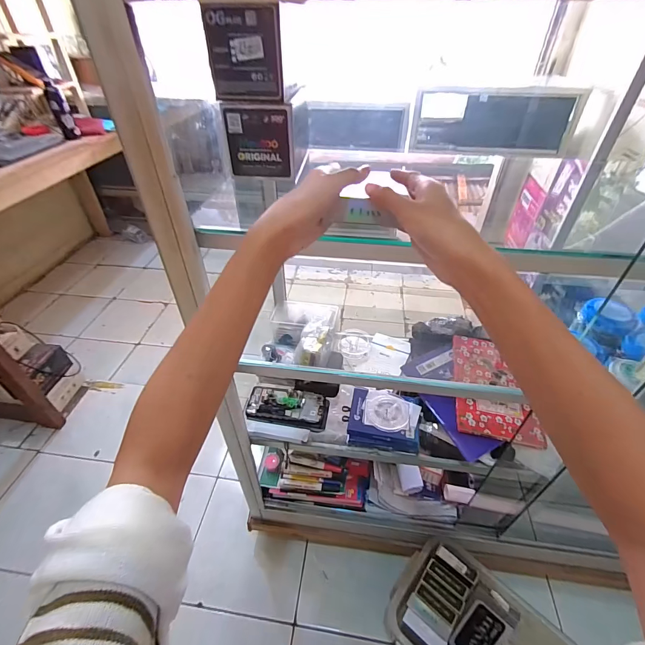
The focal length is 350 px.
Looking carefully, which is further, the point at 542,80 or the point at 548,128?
the point at 542,80

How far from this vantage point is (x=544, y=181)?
77.72 inches

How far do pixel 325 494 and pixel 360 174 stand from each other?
0.74m

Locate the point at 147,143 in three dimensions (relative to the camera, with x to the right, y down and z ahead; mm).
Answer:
(-152, -156, 300)

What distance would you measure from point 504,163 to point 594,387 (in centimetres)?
235.8

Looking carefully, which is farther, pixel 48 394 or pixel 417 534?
pixel 48 394

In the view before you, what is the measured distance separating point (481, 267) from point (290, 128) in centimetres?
33.8

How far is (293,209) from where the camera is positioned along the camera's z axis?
0.28 meters

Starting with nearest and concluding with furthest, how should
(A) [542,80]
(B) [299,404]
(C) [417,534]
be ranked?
(B) [299,404] < (C) [417,534] < (A) [542,80]

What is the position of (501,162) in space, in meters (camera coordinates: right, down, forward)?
(1.135, -1.012, 2.190)

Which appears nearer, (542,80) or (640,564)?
(640,564)

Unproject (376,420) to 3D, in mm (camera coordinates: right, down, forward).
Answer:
(103, 188, 665)

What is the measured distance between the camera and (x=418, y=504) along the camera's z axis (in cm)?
80.2

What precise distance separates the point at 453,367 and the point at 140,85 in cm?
65.5

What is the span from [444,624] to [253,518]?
17.59 inches

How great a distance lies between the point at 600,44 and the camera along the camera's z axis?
63.85 inches

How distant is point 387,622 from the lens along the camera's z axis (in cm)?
78.2

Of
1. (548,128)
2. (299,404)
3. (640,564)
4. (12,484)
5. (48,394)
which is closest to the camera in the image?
(640,564)

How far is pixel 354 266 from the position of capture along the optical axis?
2.02m

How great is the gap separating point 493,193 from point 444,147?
73.0 centimetres

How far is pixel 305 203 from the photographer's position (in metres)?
0.28

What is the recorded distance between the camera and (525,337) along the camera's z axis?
0.25 meters

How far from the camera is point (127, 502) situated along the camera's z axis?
223 mm
